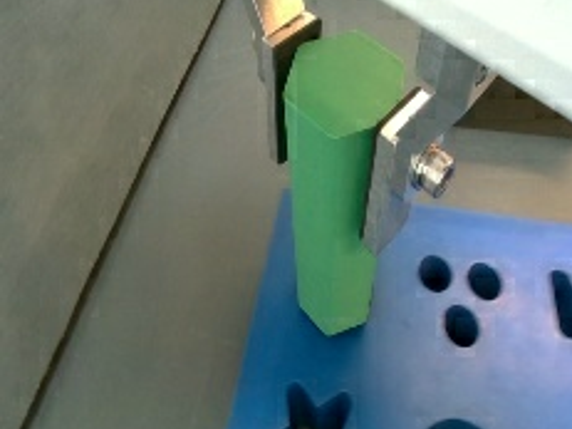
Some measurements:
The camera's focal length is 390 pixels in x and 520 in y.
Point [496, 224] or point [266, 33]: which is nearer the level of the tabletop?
point [496, 224]
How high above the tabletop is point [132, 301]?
0.0 inches
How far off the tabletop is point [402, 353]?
1.9 inches
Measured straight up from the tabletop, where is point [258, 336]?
1.9 inches
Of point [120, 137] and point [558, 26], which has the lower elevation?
point [120, 137]
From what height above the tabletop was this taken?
9.0 inches
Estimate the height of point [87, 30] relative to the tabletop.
2.6 inches
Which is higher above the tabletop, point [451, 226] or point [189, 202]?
point [451, 226]
